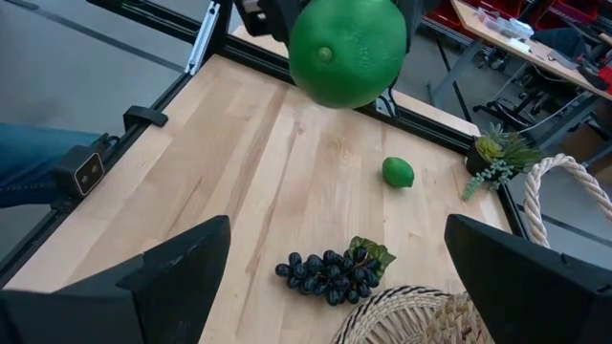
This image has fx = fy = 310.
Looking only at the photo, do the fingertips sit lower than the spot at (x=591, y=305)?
no
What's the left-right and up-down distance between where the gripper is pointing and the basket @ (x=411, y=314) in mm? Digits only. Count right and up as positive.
(133, -275)
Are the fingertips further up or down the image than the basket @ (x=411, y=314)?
up
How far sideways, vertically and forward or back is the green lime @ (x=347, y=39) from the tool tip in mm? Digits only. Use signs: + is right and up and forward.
(9, 64, 65)
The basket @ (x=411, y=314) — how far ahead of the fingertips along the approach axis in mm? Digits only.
232
